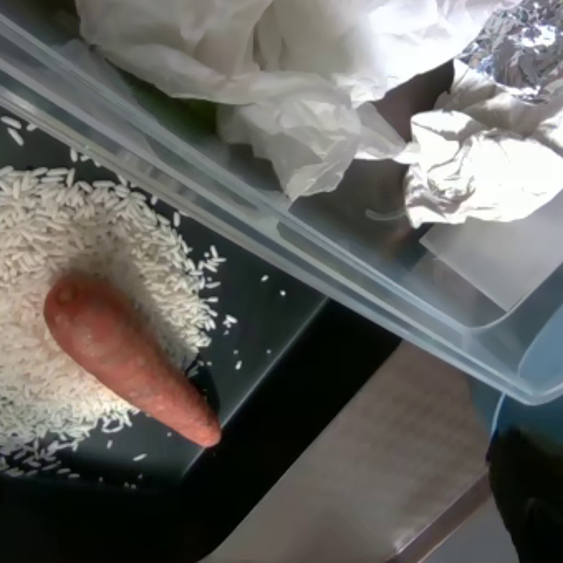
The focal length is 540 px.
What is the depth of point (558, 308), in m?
0.257
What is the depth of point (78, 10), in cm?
14.8
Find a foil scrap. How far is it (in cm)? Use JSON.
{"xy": [557, 25], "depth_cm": 14.8}
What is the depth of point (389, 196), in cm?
23.9
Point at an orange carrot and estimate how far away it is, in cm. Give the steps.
Pixel: (126, 360)
Edges: (110, 389), (157, 342)
Size in the image = √((157 - 110)² + (389 - 342)²) = 66 px
True size ≈ 2.4 cm
Depth = focal length · true size / size in the image = 540 · 2.4 / 66 = 19.6 cm
